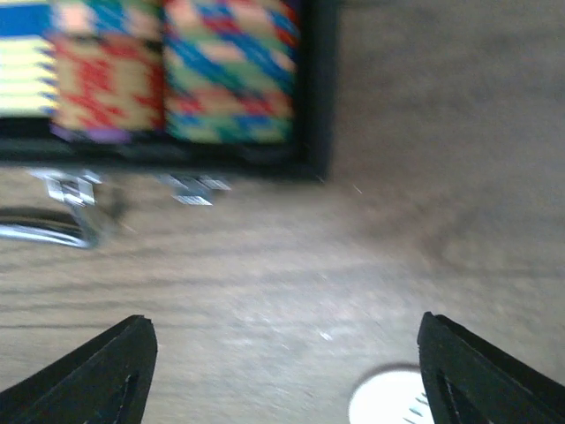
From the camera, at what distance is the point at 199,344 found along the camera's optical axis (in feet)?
0.546

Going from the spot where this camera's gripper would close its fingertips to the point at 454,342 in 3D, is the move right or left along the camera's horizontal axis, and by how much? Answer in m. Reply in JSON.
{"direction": "right", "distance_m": 0.037}

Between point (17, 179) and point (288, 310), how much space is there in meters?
0.150

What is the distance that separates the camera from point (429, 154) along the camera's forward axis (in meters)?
0.127

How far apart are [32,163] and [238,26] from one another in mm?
91

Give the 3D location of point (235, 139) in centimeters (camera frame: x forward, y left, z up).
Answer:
(9.9, 1.3, 2.1)

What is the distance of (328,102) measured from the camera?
10.1cm

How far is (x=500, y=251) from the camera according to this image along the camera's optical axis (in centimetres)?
12.8

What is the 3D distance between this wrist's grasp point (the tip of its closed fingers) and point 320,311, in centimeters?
5.7

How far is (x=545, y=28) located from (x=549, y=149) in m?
0.039

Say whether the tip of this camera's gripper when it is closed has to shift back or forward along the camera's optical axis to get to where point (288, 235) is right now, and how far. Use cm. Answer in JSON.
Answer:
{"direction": "forward", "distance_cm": 5.0}

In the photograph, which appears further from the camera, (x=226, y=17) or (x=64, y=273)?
(x=64, y=273)

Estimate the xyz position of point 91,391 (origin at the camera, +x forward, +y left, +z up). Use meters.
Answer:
(0.065, 0.036, -0.034)

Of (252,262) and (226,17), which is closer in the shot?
(226,17)

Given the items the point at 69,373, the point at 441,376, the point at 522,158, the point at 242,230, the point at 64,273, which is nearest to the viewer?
the point at 69,373

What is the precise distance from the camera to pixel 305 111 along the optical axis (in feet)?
0.337

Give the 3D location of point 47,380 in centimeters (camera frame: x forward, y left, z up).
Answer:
(5.9, 4.0, -2.9)

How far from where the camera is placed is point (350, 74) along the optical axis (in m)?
0.128

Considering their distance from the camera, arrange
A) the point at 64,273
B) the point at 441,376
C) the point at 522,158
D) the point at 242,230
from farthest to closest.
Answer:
the point at 64,273 → the point at 242,230 → the point at 522,158 → the point at 441,376

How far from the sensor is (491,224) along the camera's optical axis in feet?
0.417

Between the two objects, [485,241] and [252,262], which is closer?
[485,241]

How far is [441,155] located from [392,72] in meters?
0.035

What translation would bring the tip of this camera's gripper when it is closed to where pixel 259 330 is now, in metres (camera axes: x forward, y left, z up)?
(0.062, 0.011, -0.020)

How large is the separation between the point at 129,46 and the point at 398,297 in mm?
132

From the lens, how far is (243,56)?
0.309 feet

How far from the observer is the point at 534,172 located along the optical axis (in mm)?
121

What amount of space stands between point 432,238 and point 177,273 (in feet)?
0.367
